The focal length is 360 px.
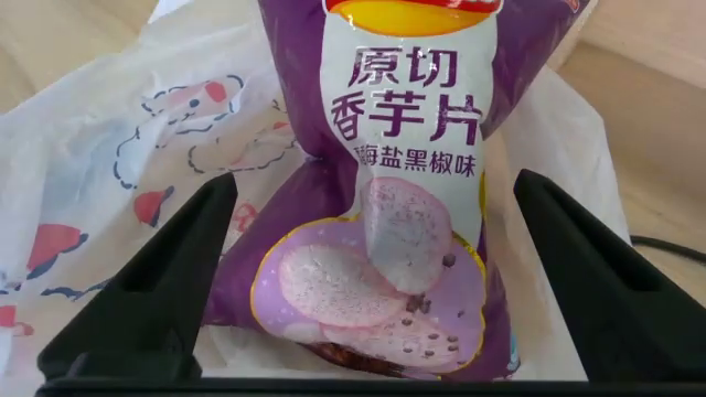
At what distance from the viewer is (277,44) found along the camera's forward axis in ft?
0.539

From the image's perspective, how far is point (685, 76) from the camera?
0.987ft

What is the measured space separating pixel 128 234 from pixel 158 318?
0.146 metres

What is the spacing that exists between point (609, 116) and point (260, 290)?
32.1cm

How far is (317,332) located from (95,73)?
0.176 m

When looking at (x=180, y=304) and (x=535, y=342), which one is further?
(x=535, y=342)

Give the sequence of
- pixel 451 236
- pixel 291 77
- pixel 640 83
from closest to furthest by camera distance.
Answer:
1. pixel 451 236
2. pixel 291 77
3. pixel 640 83

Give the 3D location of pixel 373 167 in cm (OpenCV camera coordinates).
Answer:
(0.8, -1.0, 11.9)

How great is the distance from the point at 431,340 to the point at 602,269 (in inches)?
2.74

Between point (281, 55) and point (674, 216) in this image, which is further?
point (674, 216)

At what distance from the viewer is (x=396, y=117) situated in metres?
0.120

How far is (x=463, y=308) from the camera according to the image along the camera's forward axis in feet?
0.417

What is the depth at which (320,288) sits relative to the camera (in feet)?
0.423

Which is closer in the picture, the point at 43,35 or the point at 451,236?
the point at 451,236

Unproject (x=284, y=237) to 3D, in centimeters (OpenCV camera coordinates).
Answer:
(-2.7, 1.6, 14.7)

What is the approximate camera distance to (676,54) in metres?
0.296

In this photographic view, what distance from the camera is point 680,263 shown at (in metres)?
0.232

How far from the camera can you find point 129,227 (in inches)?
7.56

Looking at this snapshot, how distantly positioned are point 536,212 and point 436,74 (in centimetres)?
5.6

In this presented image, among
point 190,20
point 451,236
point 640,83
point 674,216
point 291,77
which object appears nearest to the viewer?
point 451,236

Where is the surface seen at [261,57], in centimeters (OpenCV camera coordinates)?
(-5.1, -8.1, 20.6)

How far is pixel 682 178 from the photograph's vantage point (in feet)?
0.891
